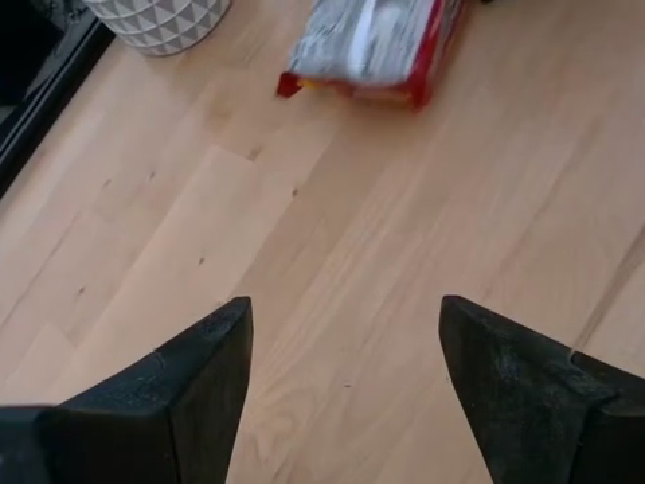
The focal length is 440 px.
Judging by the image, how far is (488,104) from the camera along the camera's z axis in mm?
275

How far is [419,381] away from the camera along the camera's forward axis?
236mm

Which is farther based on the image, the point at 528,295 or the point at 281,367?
the point at 281,367

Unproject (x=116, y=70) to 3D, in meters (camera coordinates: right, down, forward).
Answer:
(-0.207, -0.172, 0.429)

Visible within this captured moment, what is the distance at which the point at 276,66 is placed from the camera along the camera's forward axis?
13.81 inches

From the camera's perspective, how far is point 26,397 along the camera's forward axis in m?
0.33

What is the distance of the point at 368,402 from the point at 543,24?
0.844 ft

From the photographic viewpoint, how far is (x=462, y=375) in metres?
0.10

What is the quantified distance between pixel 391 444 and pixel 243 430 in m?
0.09

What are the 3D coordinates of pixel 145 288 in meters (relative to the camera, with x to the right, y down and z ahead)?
(-0.133, 0.035, 0.323)

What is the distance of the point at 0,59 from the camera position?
6.529 feet

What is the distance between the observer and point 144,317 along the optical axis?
1.030 ft

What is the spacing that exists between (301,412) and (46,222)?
0.30m

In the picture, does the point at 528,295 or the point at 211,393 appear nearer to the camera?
the point at 211,393

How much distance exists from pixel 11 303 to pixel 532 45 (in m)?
0.45

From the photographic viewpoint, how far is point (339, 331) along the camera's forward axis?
260mm

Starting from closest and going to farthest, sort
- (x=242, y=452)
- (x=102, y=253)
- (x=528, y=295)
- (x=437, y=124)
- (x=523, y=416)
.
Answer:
(x=523, y=416) → (x=528, y=295) → (x=242, y=452) → (x=437, y=124) → (x=102, y=253)
